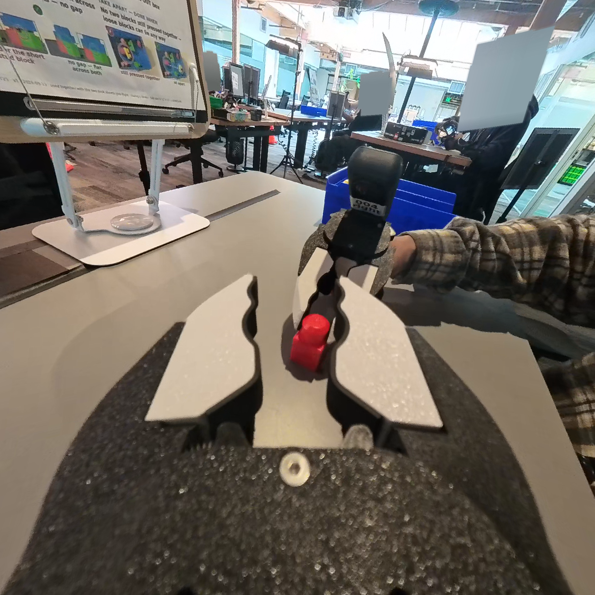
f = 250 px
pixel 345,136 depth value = 381 cm
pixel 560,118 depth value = 390 cm
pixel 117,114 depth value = 32 cm
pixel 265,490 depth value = 5 cm
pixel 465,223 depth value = 35 cm
